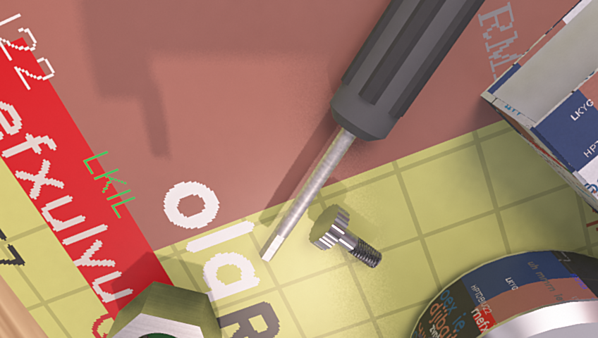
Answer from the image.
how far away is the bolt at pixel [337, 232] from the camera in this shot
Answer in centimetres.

~14.8 centimeters.

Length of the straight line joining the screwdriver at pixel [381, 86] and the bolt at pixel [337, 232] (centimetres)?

~4.7 centimeters.

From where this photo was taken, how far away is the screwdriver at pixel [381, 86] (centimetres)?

~12.5 centimeters.

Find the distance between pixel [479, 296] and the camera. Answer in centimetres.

~15.4 centimeters.

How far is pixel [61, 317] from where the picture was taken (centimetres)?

~17.5 centimeters.

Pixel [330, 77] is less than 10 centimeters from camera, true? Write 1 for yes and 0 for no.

0

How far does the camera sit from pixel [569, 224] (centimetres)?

~16.5 centimeters.

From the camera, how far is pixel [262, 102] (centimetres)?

~14.7 centimeters.

